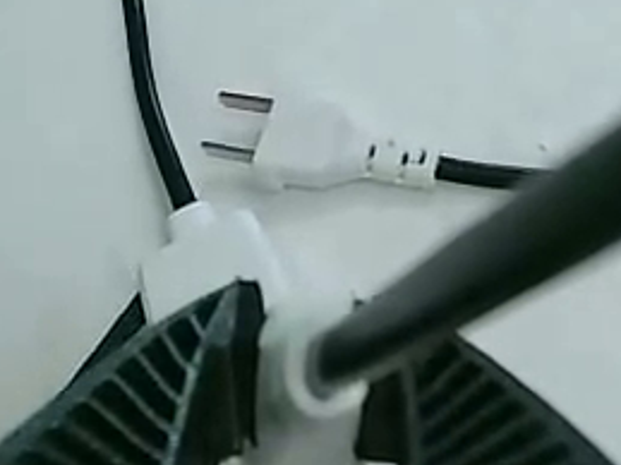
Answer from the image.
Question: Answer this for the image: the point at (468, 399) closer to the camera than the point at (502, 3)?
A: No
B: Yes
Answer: B: Yes

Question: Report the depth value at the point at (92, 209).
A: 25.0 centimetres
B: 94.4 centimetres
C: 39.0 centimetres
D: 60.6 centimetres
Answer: A: 25.0 centimetres

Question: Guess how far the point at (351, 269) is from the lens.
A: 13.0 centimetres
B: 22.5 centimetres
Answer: B: 22.5 centimetres

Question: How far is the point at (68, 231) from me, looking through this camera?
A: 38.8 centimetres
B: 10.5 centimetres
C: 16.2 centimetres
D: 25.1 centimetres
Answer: D: 25.1 centimetres

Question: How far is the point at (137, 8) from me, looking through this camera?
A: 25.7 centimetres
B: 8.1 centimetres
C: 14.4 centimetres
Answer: A: 25.7 centimetres

